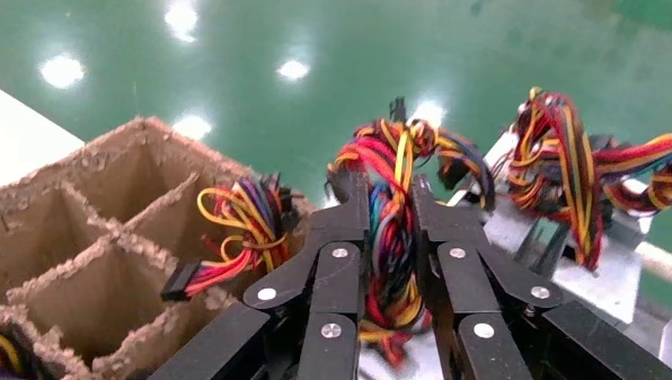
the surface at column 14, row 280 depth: 17 inches.
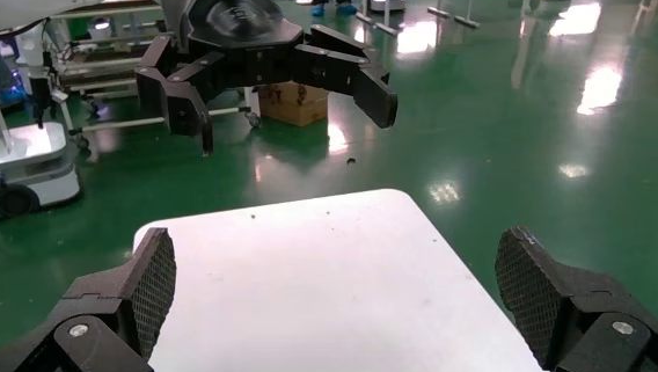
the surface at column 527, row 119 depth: 126 inches.
